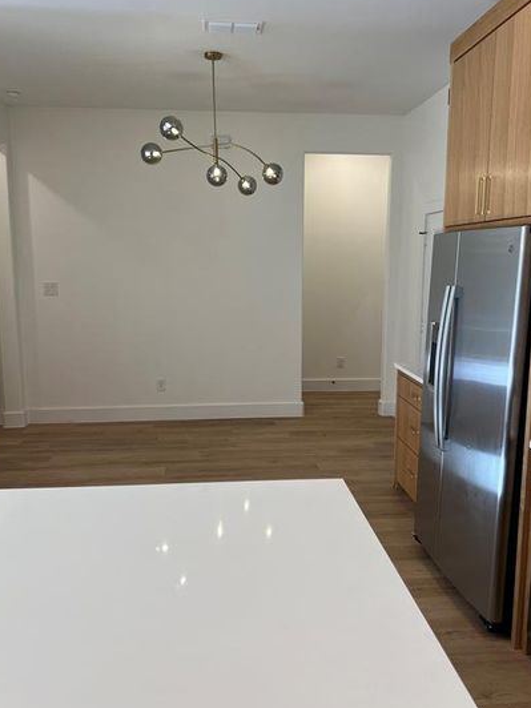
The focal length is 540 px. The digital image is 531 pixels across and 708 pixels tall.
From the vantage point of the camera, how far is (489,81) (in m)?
2.32

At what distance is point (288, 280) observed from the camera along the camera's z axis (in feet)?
17.3

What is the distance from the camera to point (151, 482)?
3849mm

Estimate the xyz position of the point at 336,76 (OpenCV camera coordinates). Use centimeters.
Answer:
(51, -202, 387)

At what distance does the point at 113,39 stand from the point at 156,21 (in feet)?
1.28

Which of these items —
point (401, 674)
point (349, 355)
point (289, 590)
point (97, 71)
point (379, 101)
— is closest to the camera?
point (401, 674)

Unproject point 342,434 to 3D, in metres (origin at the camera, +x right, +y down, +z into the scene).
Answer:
(0.70, 0.73, 4.97)

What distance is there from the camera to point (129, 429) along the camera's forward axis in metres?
5.11

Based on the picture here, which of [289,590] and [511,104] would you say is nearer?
[289,590]

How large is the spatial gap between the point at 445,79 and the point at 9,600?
4.19 m

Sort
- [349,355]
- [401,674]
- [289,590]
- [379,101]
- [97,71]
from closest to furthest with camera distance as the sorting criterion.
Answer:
[401,674] < [289,590] < [97,71] < [379,101] < [349,355]

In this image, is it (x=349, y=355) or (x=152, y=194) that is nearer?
(x=152, y=194)

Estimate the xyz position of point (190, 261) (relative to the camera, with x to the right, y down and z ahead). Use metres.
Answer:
(-0.72, -0.89, 5.16)

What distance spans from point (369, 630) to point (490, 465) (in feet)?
4.88

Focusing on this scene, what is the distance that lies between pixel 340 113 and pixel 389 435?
301 cm

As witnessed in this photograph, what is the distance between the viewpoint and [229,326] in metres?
5.30

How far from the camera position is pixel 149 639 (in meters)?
0.95

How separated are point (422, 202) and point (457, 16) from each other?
1.94 metres

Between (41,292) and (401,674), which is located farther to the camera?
(41,292)

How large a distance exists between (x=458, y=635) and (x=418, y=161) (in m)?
3.79

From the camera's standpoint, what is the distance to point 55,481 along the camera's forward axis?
393cm

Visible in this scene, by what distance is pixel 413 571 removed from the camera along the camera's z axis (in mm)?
2824

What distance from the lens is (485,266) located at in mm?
2249
